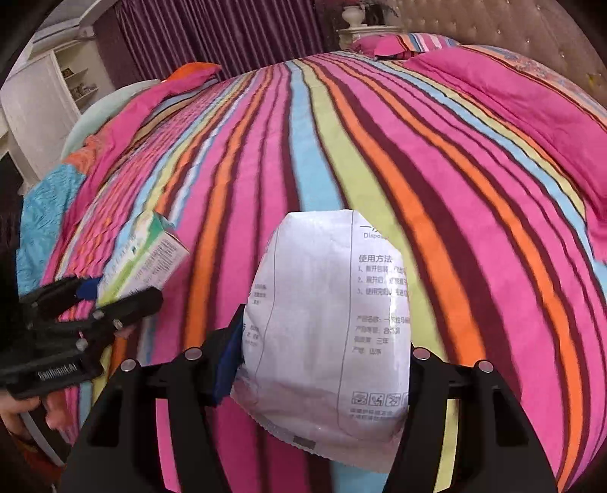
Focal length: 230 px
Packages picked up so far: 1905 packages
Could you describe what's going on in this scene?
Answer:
A black gripper is holding a white printed packet above a bed with a colourful striped cover. Another gripper at the left holds a smaller white and green package. Behind the bed are a tufted headboard, a dark purple curtain and some pale furniture.
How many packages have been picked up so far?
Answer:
1905 packages
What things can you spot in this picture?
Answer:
I can see two black grippers, a white packet, a white and green package, a bed with a striped cover, pillows, a tufted headboard, a purple curtain and open shelves.
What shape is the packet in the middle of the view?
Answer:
It is a puffy, roughly oblong shape with a rounded top.
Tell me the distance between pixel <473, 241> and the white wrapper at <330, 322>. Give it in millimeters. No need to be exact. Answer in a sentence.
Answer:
My estimate is 135mm.
